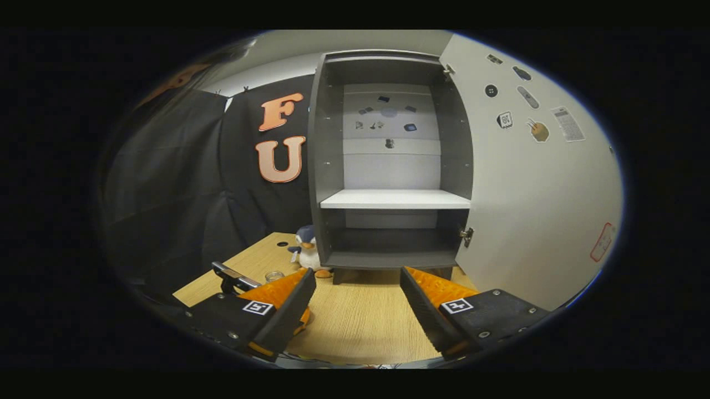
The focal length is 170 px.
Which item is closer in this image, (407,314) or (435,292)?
(435,292)

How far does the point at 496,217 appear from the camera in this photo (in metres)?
0.22

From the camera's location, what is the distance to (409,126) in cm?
55.8

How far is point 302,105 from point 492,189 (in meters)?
0.99

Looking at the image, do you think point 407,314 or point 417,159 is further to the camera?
point 417,159

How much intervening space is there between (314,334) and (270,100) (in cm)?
131.1

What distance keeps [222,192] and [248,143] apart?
40.2 cm

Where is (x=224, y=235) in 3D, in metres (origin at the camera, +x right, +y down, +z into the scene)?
(-0.807, 0.160, 0.770)

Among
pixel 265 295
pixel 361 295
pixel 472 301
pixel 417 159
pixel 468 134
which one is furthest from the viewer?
pixel 417 159

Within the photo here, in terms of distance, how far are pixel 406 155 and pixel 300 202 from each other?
644 millimetres

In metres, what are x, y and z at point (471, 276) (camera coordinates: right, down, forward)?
(0.264, 0.164, 0.279)

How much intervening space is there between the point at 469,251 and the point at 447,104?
521 mm

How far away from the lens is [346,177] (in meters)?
0.67

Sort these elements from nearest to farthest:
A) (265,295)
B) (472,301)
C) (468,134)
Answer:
(472,301) → (265,295) → (468,134)

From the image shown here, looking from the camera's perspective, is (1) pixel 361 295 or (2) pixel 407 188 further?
(2) pixel 407 188

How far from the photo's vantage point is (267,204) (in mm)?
958

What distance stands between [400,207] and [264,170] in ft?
2.85

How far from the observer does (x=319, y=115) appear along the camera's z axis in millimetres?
350

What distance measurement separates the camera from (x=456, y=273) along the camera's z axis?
1.482 ft

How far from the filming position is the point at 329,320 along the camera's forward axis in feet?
1.09

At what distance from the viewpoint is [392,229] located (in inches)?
26.20

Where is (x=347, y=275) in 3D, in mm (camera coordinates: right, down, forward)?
(-26, 235, 519)

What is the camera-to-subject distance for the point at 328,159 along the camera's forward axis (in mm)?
453
